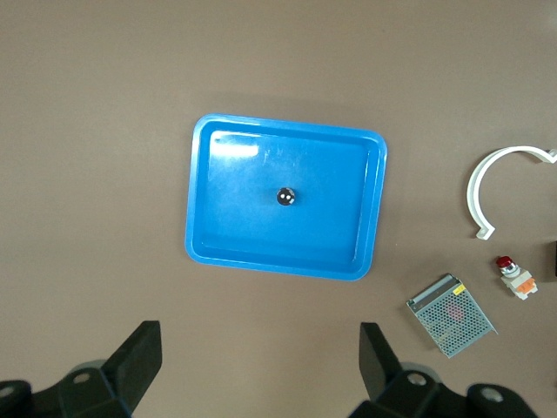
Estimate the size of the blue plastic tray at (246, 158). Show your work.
Physical size ≈ 33.0 cm
Opposite edges: (190, 186), (378, 207)
Size in pixels = √((378 − 190)² + (207 − 186)²) = 189 px
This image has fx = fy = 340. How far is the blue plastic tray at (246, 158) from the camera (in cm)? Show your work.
Depth = focal length × physical size / size in pixels = 340 × 33.0 / 189 = 59.4 cm
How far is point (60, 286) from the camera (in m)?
0.64
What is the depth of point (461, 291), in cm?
59.3
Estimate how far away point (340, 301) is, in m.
0.64
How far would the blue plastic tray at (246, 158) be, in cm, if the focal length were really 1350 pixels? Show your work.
Depth = focal length × physical size / size in pixels = 1350 × 33.0 / 189 = 235.7 cm
